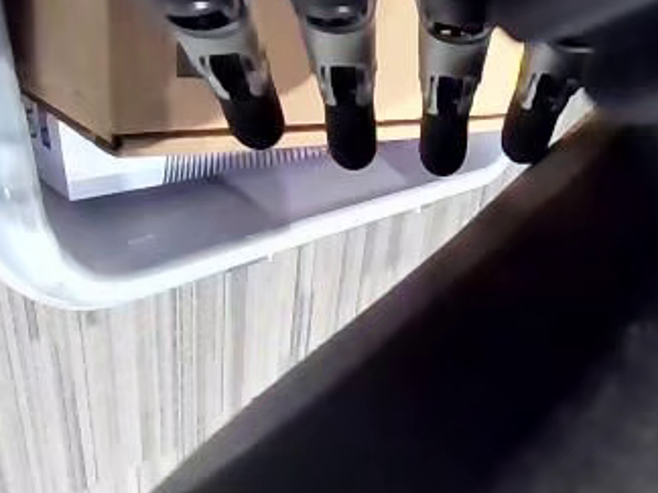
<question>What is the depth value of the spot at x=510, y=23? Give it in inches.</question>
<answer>2.9 inches</answer>
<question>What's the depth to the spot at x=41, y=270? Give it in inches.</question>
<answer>11.7 inches</answer>
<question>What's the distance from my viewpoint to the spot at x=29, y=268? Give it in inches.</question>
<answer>11.6 inches</answer>
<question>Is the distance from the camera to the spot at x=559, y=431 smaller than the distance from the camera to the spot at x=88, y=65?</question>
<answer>yep</answer>
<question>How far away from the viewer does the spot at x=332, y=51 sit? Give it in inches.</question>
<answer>5.0 inches</answer>
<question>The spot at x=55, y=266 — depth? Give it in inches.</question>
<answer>11.8 inches</answer>
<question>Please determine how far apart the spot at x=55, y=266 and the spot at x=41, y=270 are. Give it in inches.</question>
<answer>0.2 inches</answer>
